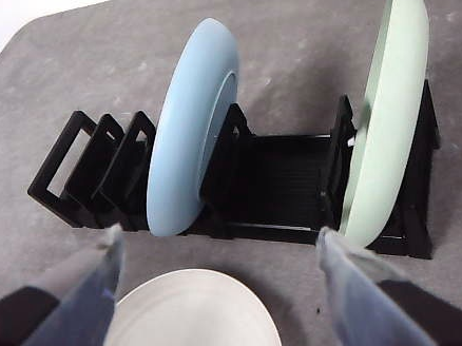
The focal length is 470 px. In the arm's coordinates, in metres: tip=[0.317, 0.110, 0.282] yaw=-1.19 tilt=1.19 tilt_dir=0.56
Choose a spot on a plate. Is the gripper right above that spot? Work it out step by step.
Plate: at (189, 323)
Where the gripper would land: below the picture
Error right in the picture ≈ -0.137 m
Error up in the picture ≈ 0.111 m
Picture right, in the arm's axes = (cos(yaw), sin(yaw)) = (cos(-1.19), sin(-1.19)) = (0.372, -0.928)
Picture up, in the arm's axes = (-sin(yaw), cos(yaw)) = (0.928, 0.372)
Move = error right × picture right + error up × picture up = -0.137 × (0.372, -0.928) + 0.111 × (0.928, 0.372) = (0.052, 0.168) m
New position = tip + move = (0.317, 0.110) + (0.052, 0.168) = (0.369, 0.278) m
Length of the move = √(0.052² + 0.168²) = 0.176 m
Lined up (within 0.02 m)? 0.176 ≥ 0.02, so no
